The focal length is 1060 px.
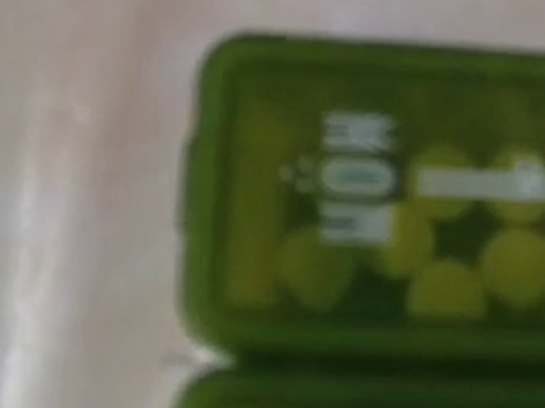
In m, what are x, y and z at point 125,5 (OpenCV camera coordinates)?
(-0.017, -0.023, 0.121)

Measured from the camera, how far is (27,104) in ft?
0.389

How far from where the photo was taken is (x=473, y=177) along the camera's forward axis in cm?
8.8

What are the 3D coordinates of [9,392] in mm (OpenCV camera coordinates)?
(-28, 20, 110)

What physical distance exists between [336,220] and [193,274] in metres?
0.013

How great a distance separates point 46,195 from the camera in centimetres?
11.6

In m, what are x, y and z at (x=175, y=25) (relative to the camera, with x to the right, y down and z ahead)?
(-0.011, -0.020, 0.121)

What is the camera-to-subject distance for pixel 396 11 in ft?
0.394

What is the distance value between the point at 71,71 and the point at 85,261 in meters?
0.022

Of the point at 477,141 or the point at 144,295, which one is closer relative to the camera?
the point at 477,141

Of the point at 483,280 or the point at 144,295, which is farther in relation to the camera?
the point at 144,295

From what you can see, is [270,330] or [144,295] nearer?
[270,330]

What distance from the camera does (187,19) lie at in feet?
0.396

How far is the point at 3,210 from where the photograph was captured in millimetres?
115

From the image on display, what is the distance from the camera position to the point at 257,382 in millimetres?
85

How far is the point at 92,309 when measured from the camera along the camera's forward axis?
11.2cm

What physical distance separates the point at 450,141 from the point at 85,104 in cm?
4.7

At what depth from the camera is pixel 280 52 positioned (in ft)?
0.304

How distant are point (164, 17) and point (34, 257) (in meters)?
0.031
